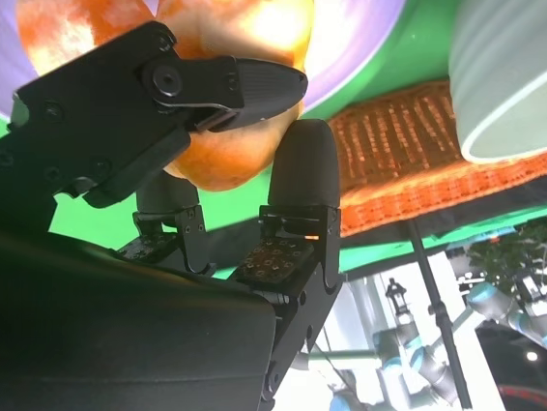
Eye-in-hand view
For this image, determine the depth of point 537,16. A rough figure will do.

13 cm

I'd like the distance from the camera to the plate at 373,21. A rough figure will do.

20 cm

I want to know how far the plate at 373,21 is from point 315,382. A rough figure will do.

184 cm

Work out which of point 497,267 and point 345,11 is closer to the camera.

Point 345,11

Guess how far point 315,382 is from the lens. A rough figure will do.

178 cm

Does point 345,22 appear deeper in the image than point 462,210? Return a boolean.

False

